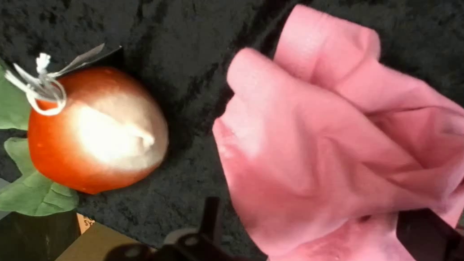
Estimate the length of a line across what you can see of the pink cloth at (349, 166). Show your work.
Physical span ≈ 12.3 cm
Edges: (227, 103), (458, 223)
Span in pixels = √((458 - 227)² + (223 - 103)²) = 260 px
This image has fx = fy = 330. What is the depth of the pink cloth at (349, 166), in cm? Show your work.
Distance from the camera = focal length × physical span / span in pixels = 330 × 12.3 / 260 = 15.6 cm
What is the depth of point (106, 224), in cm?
31.9
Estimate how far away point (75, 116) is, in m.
0.175
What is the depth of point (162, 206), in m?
0.282
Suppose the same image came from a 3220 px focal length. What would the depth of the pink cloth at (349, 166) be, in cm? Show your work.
Distance from the camera = focal length × physical span / span in pixels = 3220 × 12.3 / 260 = 152.3 cm
